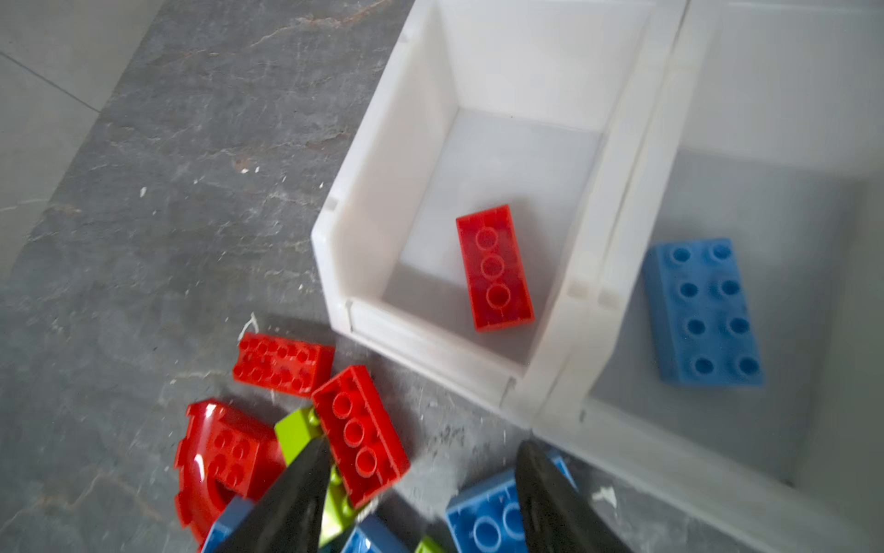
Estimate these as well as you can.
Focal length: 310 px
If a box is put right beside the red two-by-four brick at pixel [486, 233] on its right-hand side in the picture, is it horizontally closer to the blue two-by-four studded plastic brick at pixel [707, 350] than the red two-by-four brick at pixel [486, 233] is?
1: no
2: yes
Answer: 2: yes
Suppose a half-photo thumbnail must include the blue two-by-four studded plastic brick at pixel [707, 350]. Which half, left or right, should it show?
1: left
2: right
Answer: 2: right
